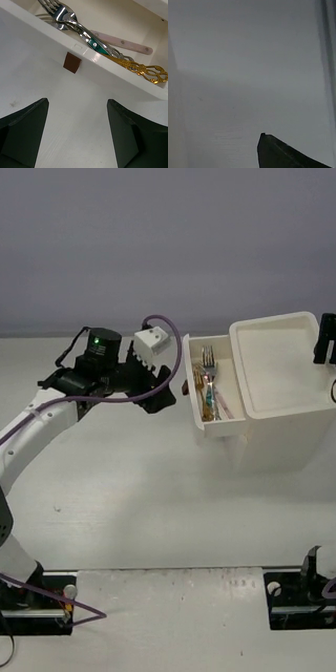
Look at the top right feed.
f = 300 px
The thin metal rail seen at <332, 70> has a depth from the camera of 49.3cm.
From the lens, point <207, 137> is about 41.1cm away.
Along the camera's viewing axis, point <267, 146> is 13.4cm out.
